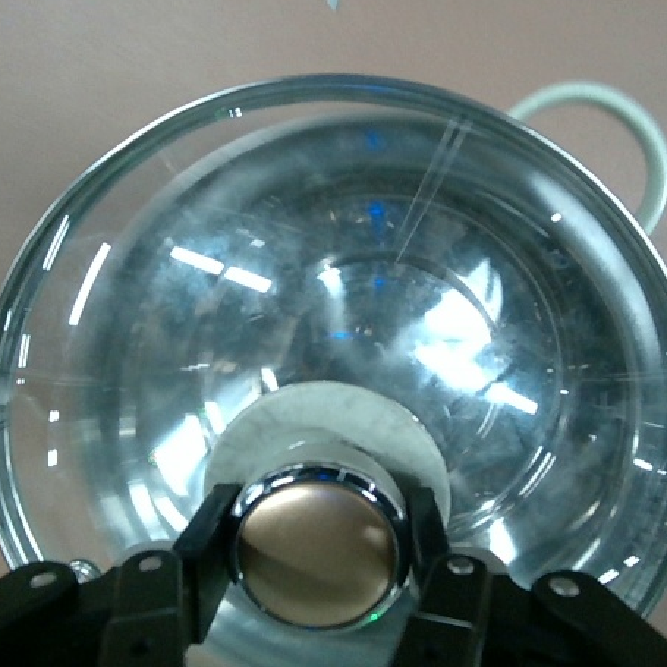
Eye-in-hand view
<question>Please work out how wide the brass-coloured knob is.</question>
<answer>3.8 cm</answer>
